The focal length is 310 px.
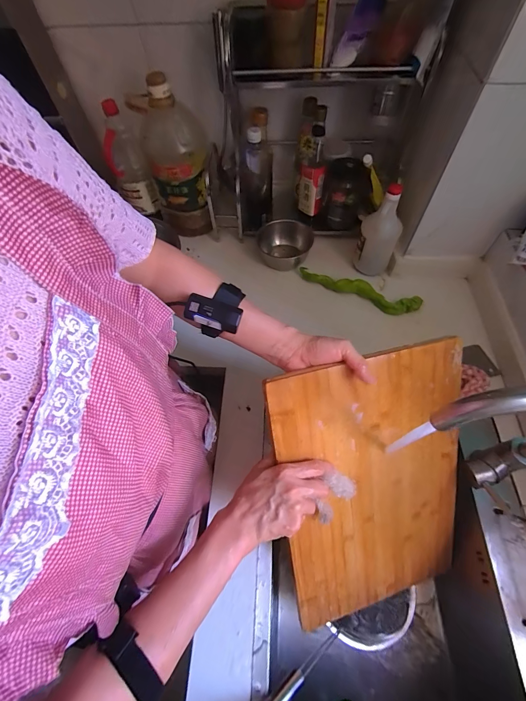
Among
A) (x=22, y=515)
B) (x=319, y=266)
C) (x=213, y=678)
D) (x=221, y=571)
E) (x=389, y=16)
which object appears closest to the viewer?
(x=22, y=515)

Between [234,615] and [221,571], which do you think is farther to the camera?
[234,615]

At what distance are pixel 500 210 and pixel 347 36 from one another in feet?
1.47

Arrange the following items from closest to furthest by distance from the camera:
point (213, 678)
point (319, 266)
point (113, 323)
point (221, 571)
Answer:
point (113, 323), point (221, 571), point (213, 678), point (319, 266)

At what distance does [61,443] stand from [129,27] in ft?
2.98

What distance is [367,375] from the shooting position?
1.323 ft

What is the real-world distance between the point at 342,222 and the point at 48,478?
2.755 ft

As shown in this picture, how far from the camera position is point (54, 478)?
0.19 meters

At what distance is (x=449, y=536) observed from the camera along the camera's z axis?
0.57 metres

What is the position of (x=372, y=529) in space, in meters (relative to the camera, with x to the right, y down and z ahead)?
(0.178, 0.291, 0.504)

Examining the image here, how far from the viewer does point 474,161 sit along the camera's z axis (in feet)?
1.92

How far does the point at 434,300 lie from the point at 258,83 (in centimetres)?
66.1

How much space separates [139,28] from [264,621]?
114.9 cm

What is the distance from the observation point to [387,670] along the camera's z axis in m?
0.58

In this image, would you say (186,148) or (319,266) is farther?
(319,266)

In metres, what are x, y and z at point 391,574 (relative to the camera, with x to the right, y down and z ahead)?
(0.230, 0.401, 0.553)

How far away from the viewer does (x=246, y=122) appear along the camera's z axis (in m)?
0.73

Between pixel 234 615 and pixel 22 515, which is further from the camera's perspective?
pixel 234 615

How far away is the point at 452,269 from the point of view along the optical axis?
0.77m

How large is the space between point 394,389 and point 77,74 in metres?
1.01

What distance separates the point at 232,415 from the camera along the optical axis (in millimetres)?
730

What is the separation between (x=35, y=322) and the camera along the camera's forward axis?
192 mm

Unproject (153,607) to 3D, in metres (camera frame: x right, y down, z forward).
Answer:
(-0.108, 0.255, 0.307)
